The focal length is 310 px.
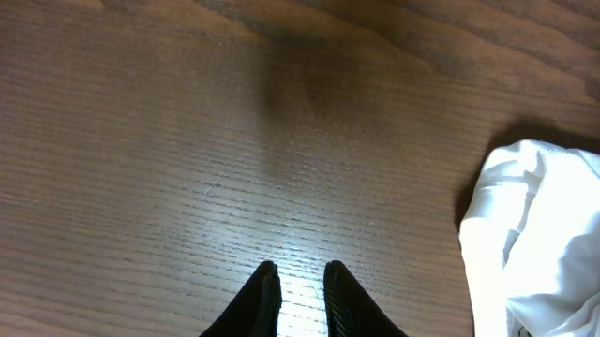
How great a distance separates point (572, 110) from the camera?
0.516 feet

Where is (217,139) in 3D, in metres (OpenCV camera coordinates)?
(-0.044, -0.015, 0.155)

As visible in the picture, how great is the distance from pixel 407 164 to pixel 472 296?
0.289 ft

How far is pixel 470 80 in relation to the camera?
0.153 meters

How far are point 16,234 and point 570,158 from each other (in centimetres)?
28.3

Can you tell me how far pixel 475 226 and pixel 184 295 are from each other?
162mm

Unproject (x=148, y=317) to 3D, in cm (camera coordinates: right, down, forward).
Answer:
(-8.9, 8.6, 17.4)

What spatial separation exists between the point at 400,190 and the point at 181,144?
0.117m

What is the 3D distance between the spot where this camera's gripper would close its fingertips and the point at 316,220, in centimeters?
7.0

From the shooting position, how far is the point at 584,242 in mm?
154

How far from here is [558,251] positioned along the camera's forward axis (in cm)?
15.6

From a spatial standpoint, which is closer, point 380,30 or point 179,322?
point 380,30

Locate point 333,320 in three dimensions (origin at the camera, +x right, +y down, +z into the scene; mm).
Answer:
(8, 38, 76)

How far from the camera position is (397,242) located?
169mm

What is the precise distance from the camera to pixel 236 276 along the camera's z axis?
0.170m

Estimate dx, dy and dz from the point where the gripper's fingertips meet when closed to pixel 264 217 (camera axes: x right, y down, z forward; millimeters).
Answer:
(-19, -8, 68)

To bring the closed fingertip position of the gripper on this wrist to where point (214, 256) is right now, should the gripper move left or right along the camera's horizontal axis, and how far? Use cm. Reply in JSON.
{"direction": "left", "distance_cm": 4.8}

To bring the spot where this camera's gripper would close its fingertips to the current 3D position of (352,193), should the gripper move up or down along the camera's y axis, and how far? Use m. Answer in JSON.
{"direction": "up", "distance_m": 0.021}

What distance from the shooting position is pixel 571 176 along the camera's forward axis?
0.142 metres

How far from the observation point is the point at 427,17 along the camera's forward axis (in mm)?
146

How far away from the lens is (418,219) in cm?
16.7

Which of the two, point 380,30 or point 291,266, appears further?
point 291,266

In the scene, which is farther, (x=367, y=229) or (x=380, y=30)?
(x=367, y=229)

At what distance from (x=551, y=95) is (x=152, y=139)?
20.6cm

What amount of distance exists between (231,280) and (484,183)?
0.472 feet
